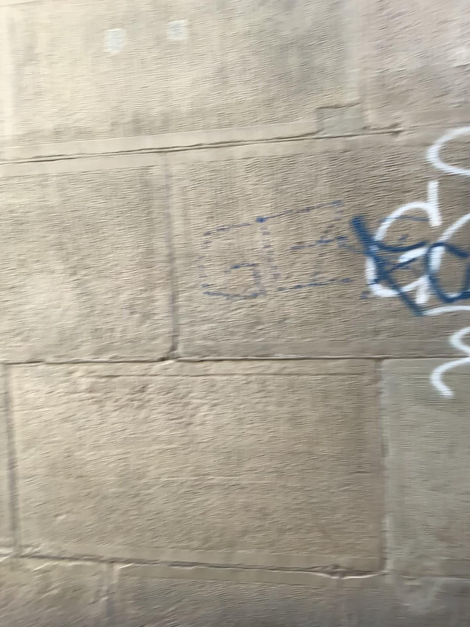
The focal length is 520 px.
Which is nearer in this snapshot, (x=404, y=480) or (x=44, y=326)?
(x=404, y=480)

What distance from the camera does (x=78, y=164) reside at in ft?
7.50

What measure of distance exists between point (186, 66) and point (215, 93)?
0.56 feet

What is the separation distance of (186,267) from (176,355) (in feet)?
1.26

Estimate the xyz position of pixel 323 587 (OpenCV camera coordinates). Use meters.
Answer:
(0.37, 1.17, 2.21)

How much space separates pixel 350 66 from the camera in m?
2.07

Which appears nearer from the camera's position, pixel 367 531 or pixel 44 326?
pixel 367 531

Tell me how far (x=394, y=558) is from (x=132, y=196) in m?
1.87

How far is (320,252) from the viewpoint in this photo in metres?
2.14

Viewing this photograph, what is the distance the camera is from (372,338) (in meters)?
2.12

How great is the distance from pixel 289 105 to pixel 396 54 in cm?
45

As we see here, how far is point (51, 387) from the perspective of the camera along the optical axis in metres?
2.37

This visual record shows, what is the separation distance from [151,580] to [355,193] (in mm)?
1896

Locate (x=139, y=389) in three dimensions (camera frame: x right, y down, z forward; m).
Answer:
(-0.43, 0.34, 2.31)

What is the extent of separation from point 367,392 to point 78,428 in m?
1.28

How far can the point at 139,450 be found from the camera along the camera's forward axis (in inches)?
91.3

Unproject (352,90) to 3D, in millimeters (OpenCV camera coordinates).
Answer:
(464, -879, 2080)

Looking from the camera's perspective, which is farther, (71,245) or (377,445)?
(71,245)

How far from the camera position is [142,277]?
2.27 metres

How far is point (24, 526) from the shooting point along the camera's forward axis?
7.99ft

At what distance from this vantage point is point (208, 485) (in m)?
2.27
